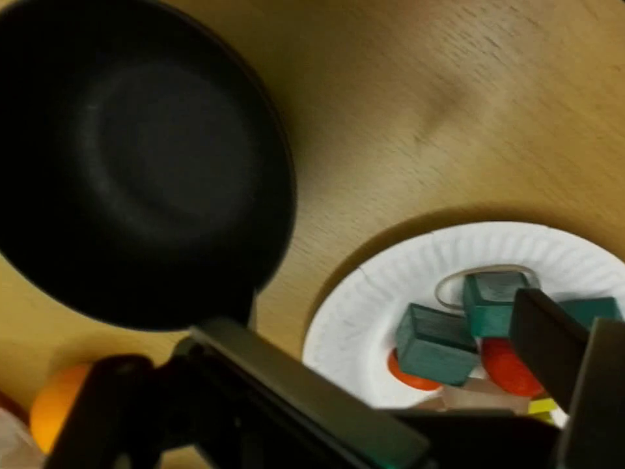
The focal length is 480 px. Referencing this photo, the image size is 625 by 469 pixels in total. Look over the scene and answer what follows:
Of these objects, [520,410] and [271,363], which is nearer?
[271,363]

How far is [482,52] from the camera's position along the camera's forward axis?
242 millimetres

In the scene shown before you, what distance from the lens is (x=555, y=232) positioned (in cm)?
27.1

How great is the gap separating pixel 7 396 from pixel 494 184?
1.373ft

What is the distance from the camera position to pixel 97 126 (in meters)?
0.28

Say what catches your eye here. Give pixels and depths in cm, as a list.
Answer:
- bowl (163, 150): 27.8 cm
- plate (495, 238): 27.8 cm

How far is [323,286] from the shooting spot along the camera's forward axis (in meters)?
0.31

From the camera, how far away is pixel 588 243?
27.1cm

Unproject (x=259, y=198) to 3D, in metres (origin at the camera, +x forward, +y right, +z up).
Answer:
(0.275, -0.031, 0.021)

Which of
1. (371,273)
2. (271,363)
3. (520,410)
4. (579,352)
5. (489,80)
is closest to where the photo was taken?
(271,363)

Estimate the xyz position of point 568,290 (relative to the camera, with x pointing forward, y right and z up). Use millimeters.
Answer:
(290, 152, -33)

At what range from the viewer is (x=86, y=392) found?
0.09 m

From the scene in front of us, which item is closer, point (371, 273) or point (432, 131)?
point (432, 131)

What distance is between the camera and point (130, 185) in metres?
0.29

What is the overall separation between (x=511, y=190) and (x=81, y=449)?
0.826ft

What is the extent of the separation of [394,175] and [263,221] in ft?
0.26

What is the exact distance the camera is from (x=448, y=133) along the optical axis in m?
0.26

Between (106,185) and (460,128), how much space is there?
0.21m
